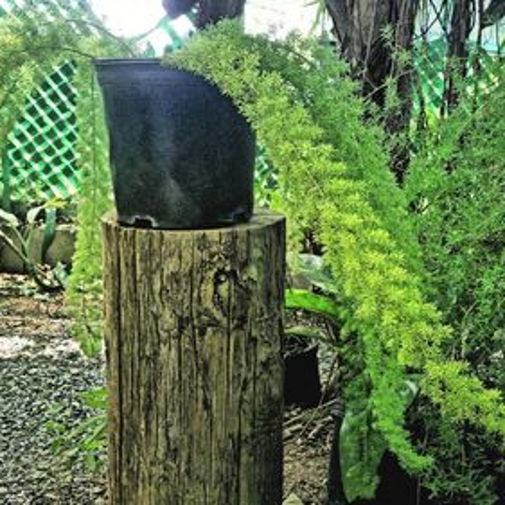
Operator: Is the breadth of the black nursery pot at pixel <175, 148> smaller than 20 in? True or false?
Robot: True
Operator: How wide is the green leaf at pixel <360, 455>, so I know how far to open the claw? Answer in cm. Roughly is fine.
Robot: Close to 8 cm.
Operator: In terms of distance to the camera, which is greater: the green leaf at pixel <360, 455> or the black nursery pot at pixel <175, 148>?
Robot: The green leaf, it's more distant.
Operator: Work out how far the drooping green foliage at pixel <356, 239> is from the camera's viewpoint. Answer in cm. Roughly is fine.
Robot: It's 194 cm away.
